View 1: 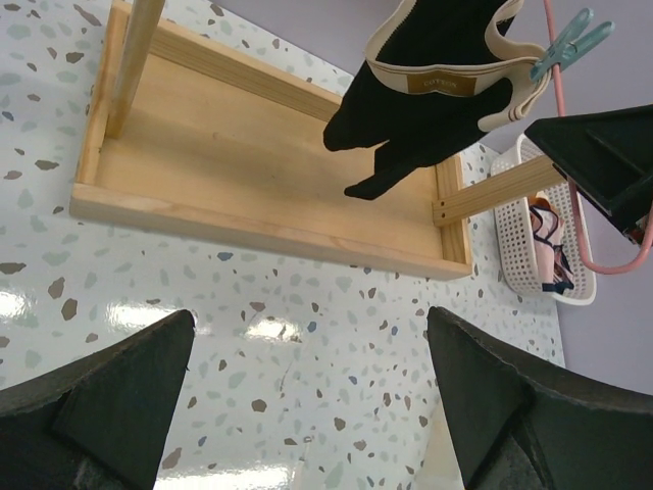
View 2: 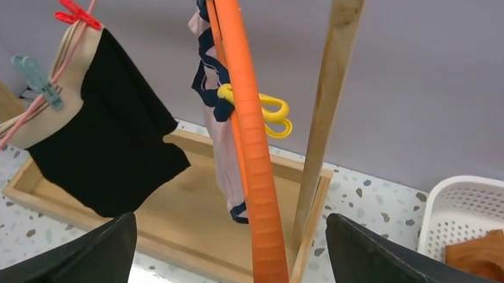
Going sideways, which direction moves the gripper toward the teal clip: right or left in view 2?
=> Left
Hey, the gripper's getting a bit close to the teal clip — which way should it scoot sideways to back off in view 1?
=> Left
